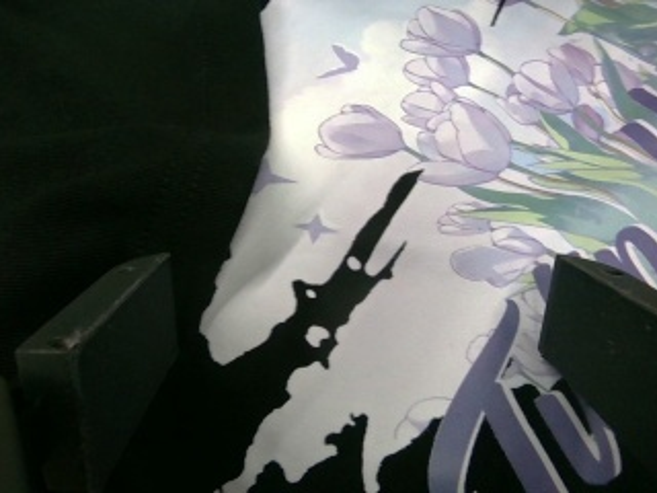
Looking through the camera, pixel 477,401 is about 9.8 cm away.
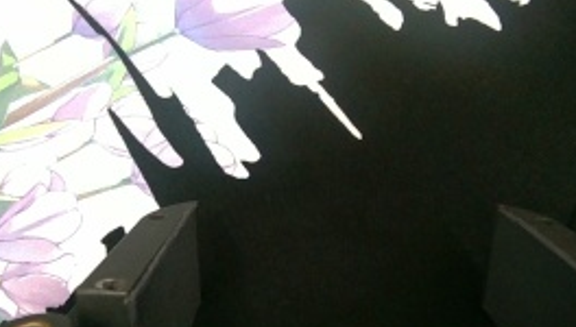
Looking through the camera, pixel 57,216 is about 11.2 cm away.
